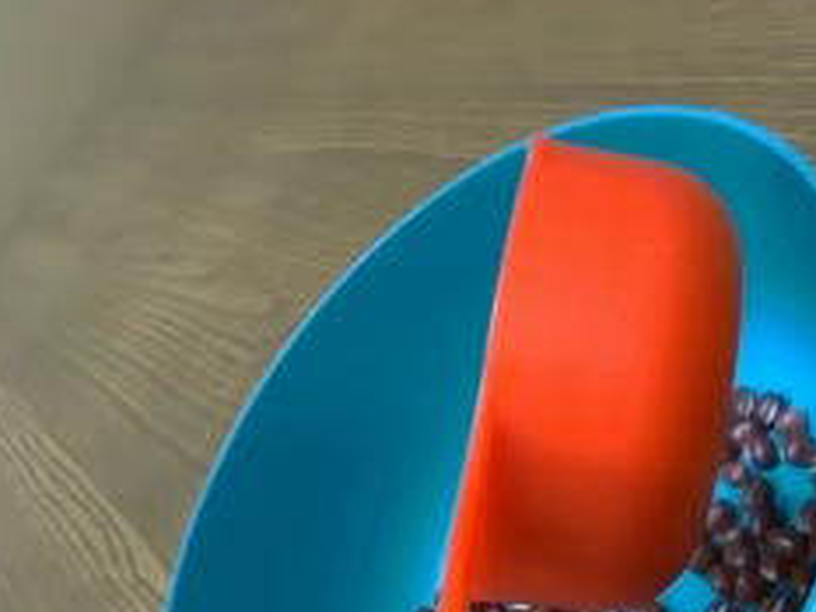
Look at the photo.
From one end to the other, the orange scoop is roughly 2.2 in.
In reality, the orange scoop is 1.1 in wide.
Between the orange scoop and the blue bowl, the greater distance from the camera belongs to the blue bowl.
